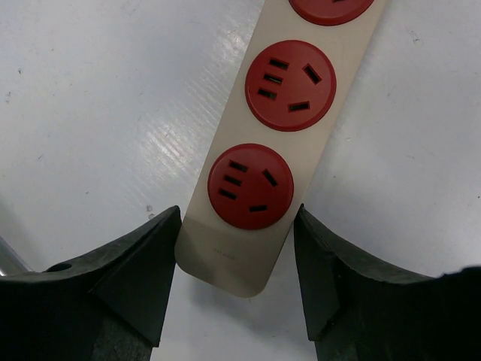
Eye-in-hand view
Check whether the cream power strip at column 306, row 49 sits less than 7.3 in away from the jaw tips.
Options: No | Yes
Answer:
Yes
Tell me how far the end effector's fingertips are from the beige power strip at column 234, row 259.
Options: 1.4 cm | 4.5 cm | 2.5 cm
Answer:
2.5 cm
